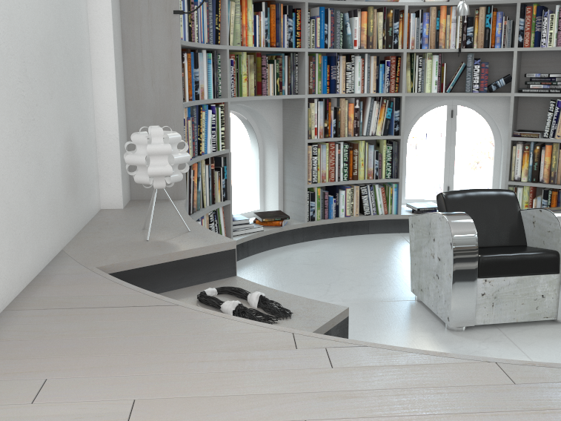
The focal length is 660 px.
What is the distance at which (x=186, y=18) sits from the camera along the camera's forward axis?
4190 mm

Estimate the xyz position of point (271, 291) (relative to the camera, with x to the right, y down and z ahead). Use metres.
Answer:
(-0.04, 0.36, 2.90)

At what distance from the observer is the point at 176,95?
13.1ft

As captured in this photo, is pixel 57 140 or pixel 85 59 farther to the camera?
pixel 85 59

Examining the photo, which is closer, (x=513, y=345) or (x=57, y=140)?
(x=57, y=140)

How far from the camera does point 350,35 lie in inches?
223

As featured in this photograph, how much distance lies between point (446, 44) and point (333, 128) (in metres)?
1.24

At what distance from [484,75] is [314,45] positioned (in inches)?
59.7

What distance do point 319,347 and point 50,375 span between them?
730 millimetres

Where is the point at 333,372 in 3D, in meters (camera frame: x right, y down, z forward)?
(0.14, 0.43, 1.72)

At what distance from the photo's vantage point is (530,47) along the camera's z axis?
220 inches

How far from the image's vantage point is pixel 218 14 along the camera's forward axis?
15.6ft

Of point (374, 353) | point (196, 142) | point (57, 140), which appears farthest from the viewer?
point (196, 142)

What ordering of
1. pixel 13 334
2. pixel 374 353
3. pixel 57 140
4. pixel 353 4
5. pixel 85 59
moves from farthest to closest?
pixel 353 4, pixel 85 59, pixel 57 140, pixel 13 334, pixel 374 353

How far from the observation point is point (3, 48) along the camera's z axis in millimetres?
2256

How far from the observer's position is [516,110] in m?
5.91

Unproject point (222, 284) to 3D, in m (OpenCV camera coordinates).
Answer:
(-0.26, 0.34, 2.99)

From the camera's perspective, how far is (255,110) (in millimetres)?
5680

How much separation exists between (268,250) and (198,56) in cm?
176

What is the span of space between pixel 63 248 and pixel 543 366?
209 cm

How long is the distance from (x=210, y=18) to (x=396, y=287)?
2.29 metres

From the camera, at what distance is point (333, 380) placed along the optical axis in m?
1.68

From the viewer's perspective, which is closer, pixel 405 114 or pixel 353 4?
pixel 353 4
